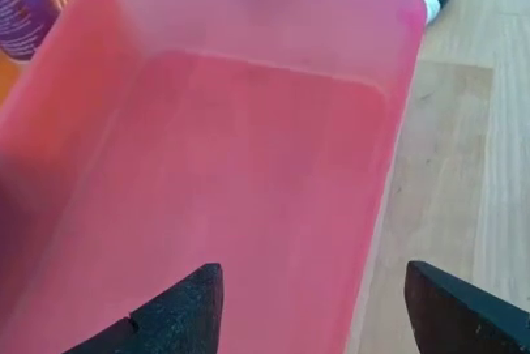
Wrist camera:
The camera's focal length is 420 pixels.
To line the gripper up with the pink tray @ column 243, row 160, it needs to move 2.8 cm left.
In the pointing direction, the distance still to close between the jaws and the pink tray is 14.9 cm.
